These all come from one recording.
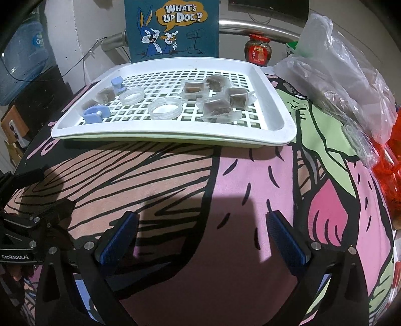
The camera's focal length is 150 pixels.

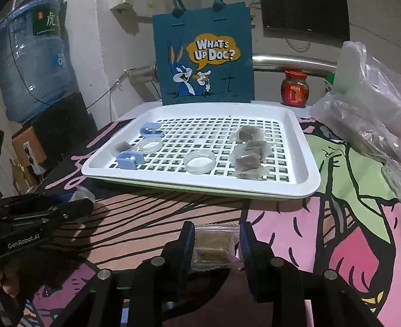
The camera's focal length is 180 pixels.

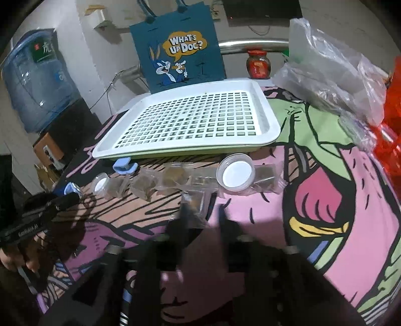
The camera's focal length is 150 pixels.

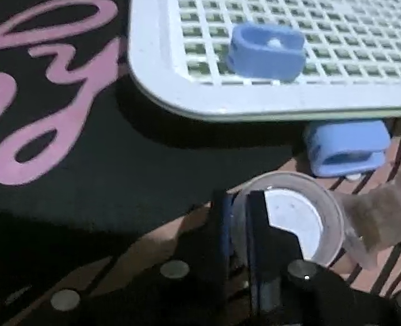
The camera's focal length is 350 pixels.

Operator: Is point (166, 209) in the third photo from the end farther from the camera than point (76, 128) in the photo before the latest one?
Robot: No
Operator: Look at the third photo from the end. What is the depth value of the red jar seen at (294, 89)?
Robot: 417mm
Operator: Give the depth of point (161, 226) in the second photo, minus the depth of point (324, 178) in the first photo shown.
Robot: 49mm
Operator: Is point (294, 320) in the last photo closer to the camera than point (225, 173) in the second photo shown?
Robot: Yes
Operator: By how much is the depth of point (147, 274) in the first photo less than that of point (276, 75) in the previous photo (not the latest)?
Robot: 234mm
